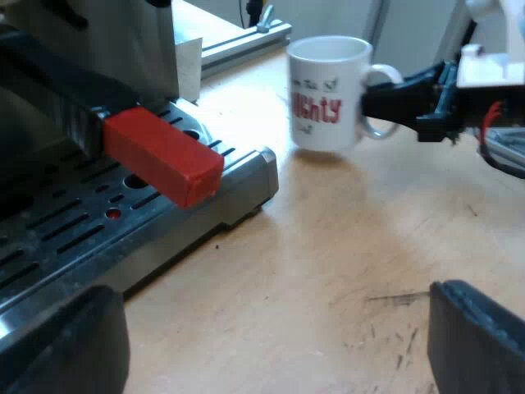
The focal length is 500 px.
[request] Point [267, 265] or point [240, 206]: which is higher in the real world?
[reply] It's point [240, 206].
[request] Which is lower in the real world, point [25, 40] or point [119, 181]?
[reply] It's point [119, 181].
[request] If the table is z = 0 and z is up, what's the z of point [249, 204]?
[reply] Its height is 0.023m.
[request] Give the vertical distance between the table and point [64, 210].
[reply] Its height is 0.056m.
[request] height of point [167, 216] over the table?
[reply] Its height is 0.054m.
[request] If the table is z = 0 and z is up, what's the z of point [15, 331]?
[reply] It's 0.053m up.
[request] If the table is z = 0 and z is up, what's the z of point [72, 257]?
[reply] Its height is 0.057m.
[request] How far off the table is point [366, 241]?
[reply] Its height is 0.000m.
